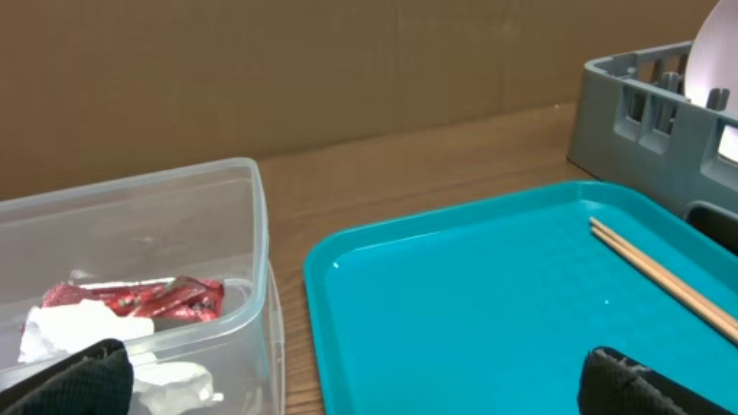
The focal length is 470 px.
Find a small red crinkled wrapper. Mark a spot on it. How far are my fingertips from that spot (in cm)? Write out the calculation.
Where the fingertips would meet: pixel (353, 365), depth ~ 9.5 cm
Small red crinkled wrapper: pixel (185, 298), depth ~ 32.9 cm
Ahead = object depth - fingertip depth = 32.9 - 9.5 = 23.4 cm
Right of the fingertips ~ -12.0 cm
Down from the fingertips ~ 3.6 cm
Distance = sqrt(ahead**2 + right**2 + down**2) = sqrt(23.4**2 + (-12.0)**2 + 3.6**2) = 26.5 cm
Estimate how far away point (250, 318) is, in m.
0.208
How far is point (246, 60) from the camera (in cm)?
54.8
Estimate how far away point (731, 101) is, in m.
0.420
